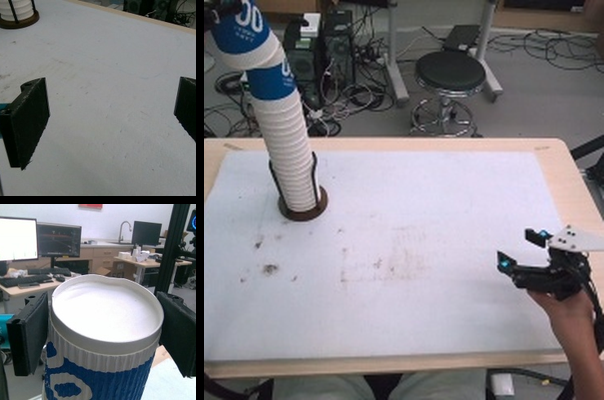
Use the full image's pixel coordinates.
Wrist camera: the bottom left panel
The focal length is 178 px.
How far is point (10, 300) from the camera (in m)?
1.691
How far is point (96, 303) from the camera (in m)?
0.100
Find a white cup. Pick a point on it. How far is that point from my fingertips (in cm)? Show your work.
Where the fingertips would meet: pixel (100, 313), depth ≈ 11.4 cm
White cup: pixel (104, 339), depth ≈ 7.7 cm
Forward = object depth - fingertip depth = 7.7 - 11.4 = -3.7 cm
Right of the fingertips ≈ -0.1 cm
Down from the fingertips ≈ 0.9 cm
Total distance = √(forward² + right² + down²) = √((-3.7)² + (-0.1)² + 0.9²) = 3.8 cm
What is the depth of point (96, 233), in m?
3.335
